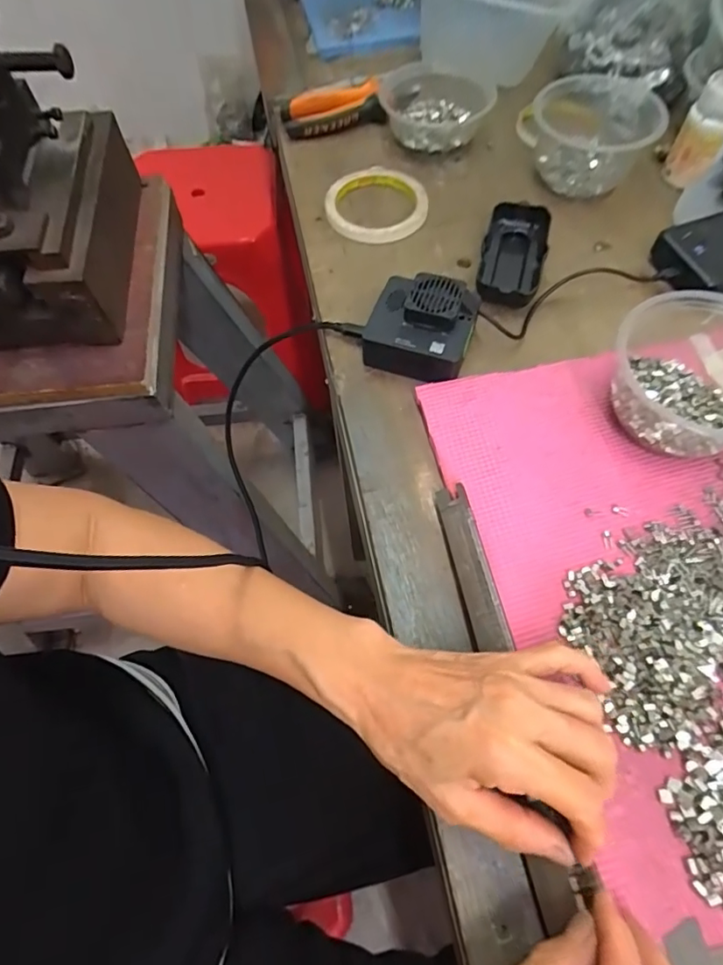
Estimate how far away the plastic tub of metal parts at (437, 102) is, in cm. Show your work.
Edges: (378, 95), (497, 95)
Actual size ≈ 12.4 cm
Size in pixels = 497 - 378 = 119 px
Focal length ≈ 520 px
Distance from the camera = focal length · actual size / size in pixels = 520 · 12.4 / 119 = 54.2 cm
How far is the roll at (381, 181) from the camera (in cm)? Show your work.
Edges: (324, 205), (428, 205)
Actual size ≈ 10.2 cm
Size in pixels = 428 - 324 = 104 px
Distance from the camera = focal length · actual size / size in pixels = 520 · 10.2 / 104 = 51.0 cm
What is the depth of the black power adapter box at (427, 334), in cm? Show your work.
Edges: (433, 273), (405, 377)
Actual size ≈ 8.4 cm
Size in pixels = √((433 - 405)² + (377 - 273)²) = 108 px
Distance from the camera = focal length · actual size / size in pixels = 520 · 8.4 / 108 = 40.4 cm
